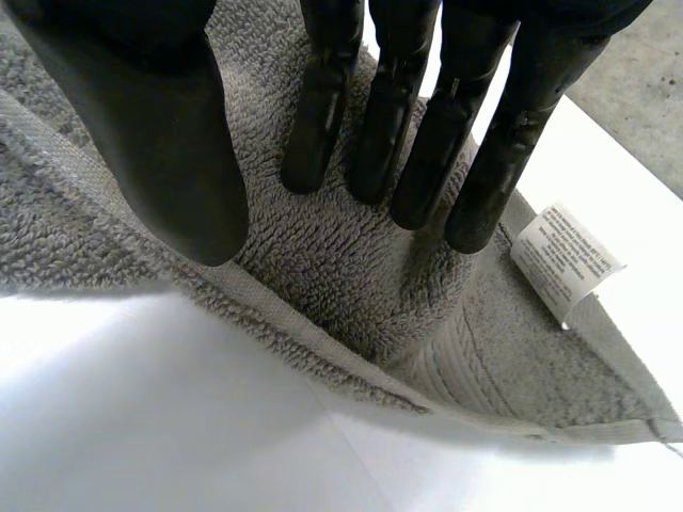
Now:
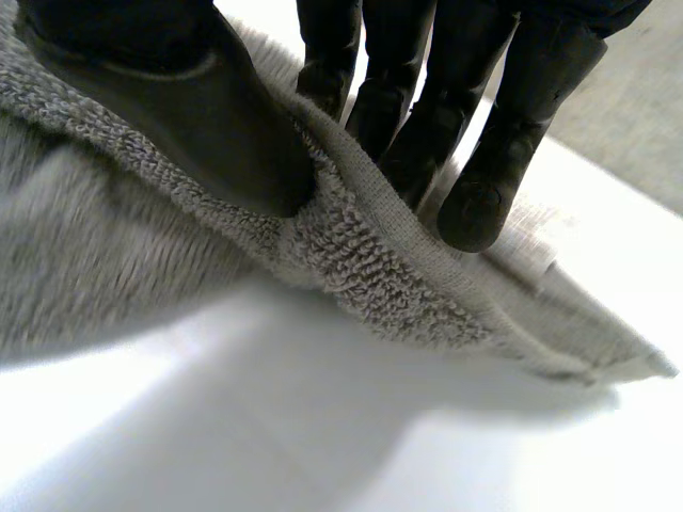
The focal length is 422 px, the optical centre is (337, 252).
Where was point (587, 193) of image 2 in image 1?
[642, 207]
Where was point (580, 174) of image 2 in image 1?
[639, 186]
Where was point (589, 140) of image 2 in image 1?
[659, 151]
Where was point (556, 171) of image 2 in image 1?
[615, 179]
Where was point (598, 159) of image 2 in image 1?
[662, 173]
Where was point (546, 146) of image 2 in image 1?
[611, 151]
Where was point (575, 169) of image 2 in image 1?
[636, 180]
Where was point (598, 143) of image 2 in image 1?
[667, 156]
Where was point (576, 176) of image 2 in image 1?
[635, 188]
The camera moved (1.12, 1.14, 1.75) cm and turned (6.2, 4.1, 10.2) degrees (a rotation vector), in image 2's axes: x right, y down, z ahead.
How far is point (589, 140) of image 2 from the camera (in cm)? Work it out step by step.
Same point in image 1: (659, 151)
Lens distortion: small
Corrected for the turn = (659, 151) rotated by (-6.2, -4.1, -10.2) degrees = (589, 153)
Parallax in y = 153 - 140 = 13 px
Pixels from centre = 153 - 252 = -99 px
Depth = (focal length · move down - pixels from centre · move ahead) / parallax = (422 · 1.14 - (-99) · 1.75) / 13 = (481.08 - (-173.25)) / 13 = 654.33 / 13 = 50.3 cm
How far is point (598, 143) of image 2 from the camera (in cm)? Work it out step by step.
Same point in image 1: (667, 156)
Lens distortion: small
Corrected for the turn = (667, 156) rotated by (-6.2, -4.1, -10.2) degrees = (598, 156)
Parallax in y = 156 - 143 = 13 px
Pixels from centre = 156 - 252 = -96 px
Depth = (focal length · move down - pixels from centre · move ahead) / parallax = (422 · 1.14 - (-96) · 1.75) / 13 = (481.08 - (-168)) / 13 = 649.08 / 13 = 49.9 cm
